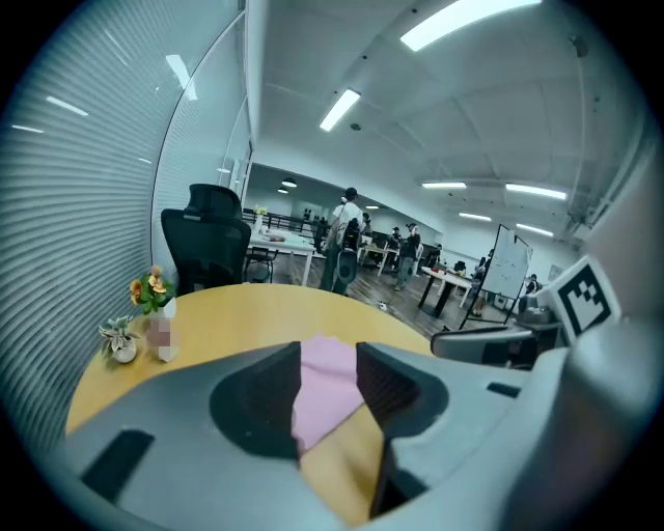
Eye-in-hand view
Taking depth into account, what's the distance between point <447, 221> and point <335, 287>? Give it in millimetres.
approx. 5719 millimetres
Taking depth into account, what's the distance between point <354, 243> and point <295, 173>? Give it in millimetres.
approx. 2772 millimetres
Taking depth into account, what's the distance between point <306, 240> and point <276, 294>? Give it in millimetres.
approx. 1577 millimetres
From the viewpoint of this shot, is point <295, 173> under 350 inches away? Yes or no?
yes
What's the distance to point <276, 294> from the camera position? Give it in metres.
approx. 0.643 metres
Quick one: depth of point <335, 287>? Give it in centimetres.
approx. 231.7 centimetres
